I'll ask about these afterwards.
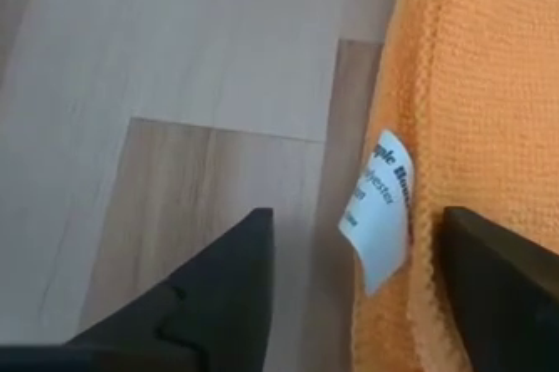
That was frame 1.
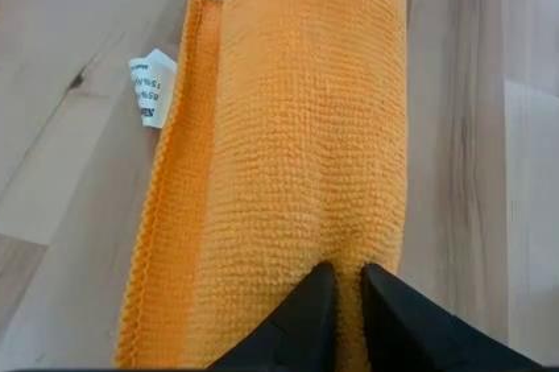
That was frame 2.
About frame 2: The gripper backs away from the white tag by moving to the right.
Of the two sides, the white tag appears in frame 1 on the right.
